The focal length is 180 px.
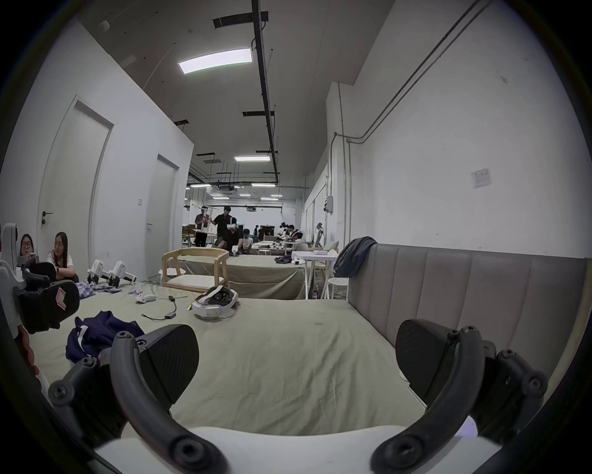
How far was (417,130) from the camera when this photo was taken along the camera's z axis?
1754 millimetres

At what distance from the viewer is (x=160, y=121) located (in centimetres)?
211.3

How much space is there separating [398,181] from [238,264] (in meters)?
2.680

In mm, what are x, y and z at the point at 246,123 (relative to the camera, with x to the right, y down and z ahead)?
(-1837, -4239, 5465)

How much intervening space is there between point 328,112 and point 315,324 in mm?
5601

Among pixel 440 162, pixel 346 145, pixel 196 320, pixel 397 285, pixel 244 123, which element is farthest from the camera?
pixel 244 123

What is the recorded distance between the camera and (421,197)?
1.910 m

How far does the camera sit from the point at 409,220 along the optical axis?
218.6 cm

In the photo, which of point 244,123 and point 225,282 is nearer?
point 225,282

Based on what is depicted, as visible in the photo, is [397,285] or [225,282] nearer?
[397,285]

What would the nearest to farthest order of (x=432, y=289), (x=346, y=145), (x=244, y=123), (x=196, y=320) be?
(x=432, y=289) < (x=196, y=320) < (x=346, y=145) < (x=244, y=123)

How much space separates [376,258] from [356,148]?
395.0 centimetres

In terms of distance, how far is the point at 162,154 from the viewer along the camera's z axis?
2.484m

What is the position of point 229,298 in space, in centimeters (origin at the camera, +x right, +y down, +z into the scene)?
(-34.6, 31.7, 83.3)

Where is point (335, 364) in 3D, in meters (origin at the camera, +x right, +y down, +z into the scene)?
(0.122, 0.398, 0.449)

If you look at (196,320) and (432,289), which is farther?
(196,320)

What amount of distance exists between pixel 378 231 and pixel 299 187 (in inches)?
203.87

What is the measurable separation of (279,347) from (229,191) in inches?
307.72

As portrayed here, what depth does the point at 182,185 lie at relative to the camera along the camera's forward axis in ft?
11.195

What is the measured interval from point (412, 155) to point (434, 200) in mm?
804

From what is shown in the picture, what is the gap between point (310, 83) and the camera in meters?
3.797

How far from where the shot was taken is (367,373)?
0.389 m

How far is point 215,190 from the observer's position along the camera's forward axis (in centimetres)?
730.1
